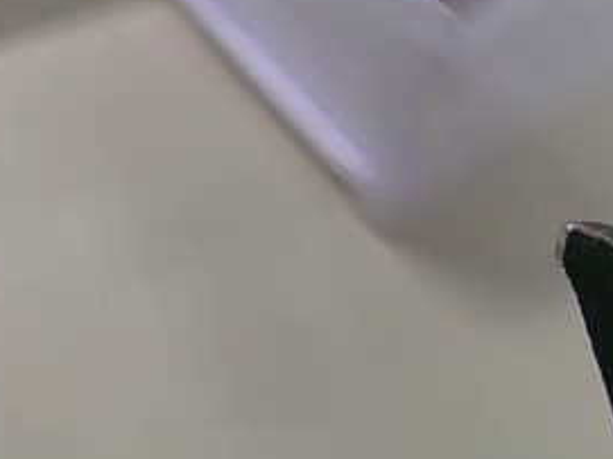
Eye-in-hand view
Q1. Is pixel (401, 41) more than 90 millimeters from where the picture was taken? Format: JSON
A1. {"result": true}

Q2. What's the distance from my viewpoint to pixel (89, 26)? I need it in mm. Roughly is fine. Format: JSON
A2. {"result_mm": 255}

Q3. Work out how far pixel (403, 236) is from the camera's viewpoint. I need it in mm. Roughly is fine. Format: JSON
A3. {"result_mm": 235}

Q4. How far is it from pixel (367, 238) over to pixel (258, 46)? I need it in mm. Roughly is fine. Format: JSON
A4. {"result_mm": 65}

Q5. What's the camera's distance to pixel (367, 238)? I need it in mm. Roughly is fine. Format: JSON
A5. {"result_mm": 233}

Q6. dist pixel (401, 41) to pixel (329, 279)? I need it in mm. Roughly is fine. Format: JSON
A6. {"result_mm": 60}

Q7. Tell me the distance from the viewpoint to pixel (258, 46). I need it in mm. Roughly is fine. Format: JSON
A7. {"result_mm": 252}

